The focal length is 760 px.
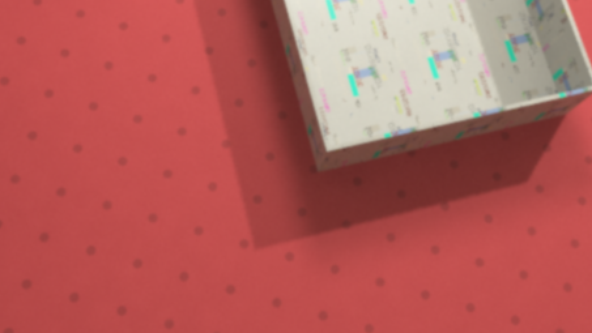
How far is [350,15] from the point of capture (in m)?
0.567

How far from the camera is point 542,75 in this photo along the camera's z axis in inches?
22.31

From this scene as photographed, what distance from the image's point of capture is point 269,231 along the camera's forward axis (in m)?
0.523

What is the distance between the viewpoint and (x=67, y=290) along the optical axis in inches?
19.80

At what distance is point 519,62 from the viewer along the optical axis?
1.863 feet

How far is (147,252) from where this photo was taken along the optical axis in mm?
513
